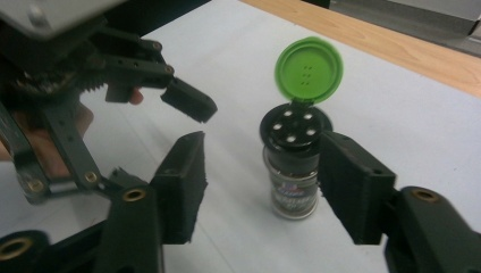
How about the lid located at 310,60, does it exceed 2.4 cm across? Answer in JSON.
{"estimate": true}
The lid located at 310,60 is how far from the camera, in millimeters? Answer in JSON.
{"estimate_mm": 153}
